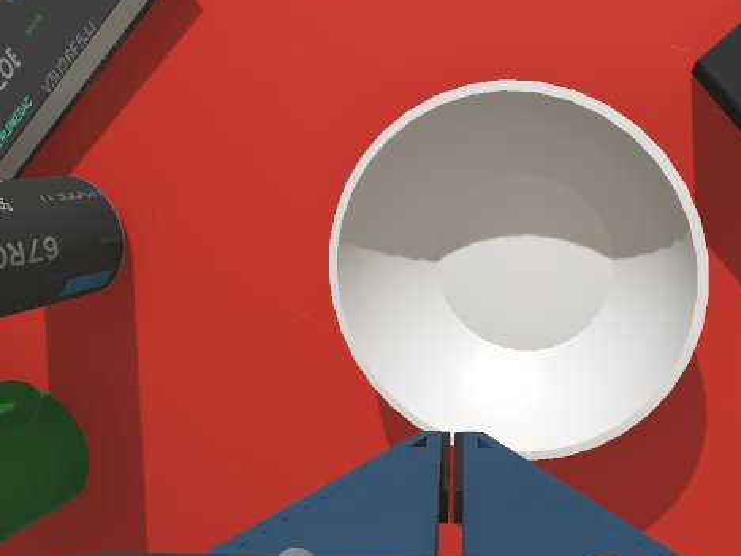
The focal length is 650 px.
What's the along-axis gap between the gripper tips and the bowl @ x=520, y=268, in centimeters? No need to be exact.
~11 cm

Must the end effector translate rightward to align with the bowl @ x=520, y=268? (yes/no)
yes

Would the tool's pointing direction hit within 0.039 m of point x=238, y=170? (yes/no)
no

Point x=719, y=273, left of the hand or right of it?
right

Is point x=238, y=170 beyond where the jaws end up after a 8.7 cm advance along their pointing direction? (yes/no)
yes

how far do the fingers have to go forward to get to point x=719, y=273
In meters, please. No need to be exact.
~0.10 m

